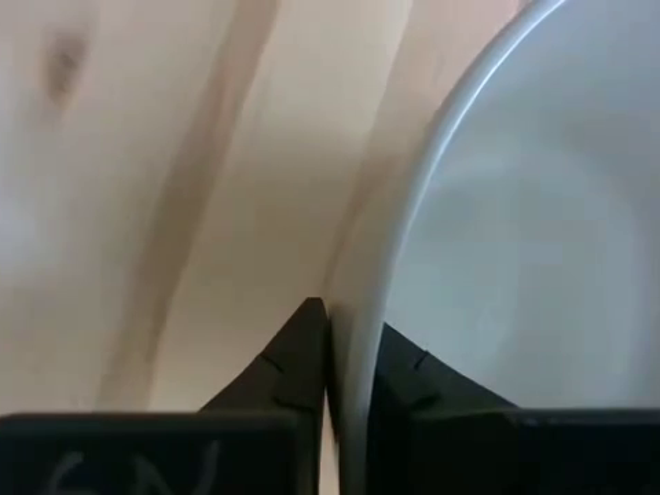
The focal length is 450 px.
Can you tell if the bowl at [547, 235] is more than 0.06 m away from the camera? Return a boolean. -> true
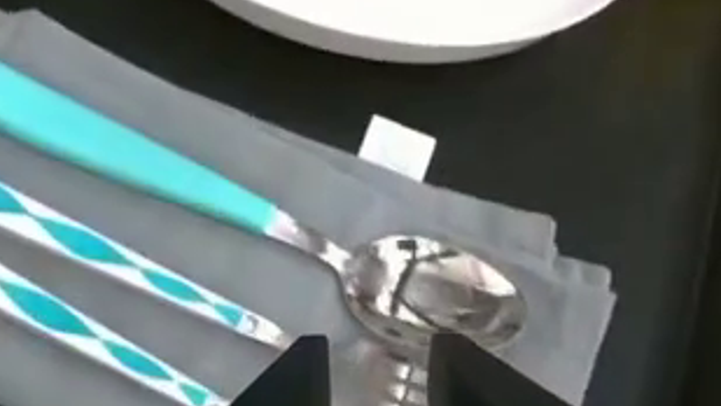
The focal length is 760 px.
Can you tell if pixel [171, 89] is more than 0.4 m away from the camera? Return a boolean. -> false
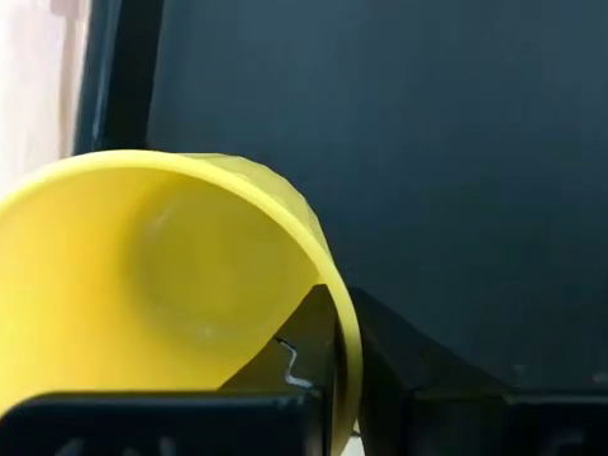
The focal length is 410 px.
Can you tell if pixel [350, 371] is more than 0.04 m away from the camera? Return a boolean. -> true
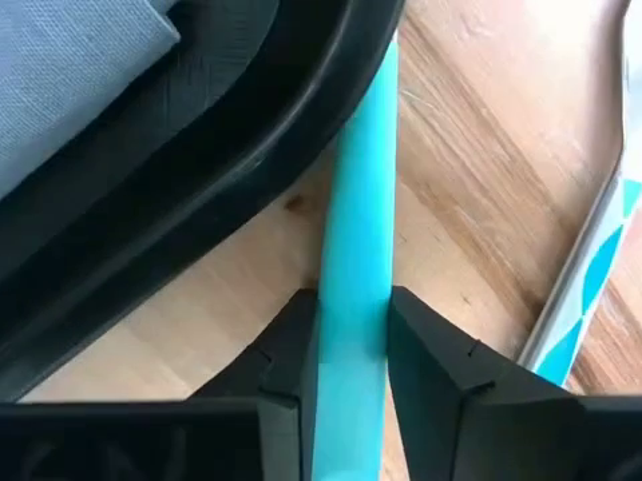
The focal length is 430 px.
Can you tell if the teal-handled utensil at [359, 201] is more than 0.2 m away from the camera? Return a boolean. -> false
